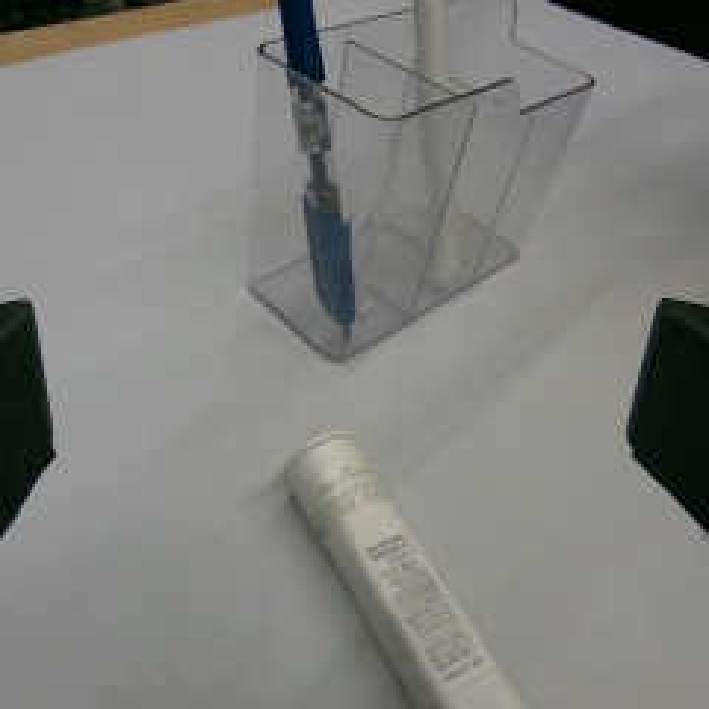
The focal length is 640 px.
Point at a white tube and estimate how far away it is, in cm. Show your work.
Location: (426, 639)
Endpoints: (361, 609), (431, 565)
Apparent size = √((431 - 361)² + (609 - 565)²) = 83 px
Actual size ≈ 2.3 cm
Distance = focal length · actual size / apparent size = 640 · 2.3 / 83 = 17.7 cm
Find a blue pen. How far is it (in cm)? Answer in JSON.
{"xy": [329, 228], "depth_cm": 21.8}
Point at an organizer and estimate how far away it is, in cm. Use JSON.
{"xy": [435, 155], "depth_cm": 20.4}
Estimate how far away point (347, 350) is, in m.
0.252
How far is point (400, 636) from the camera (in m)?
0.166
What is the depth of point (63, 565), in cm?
19.0
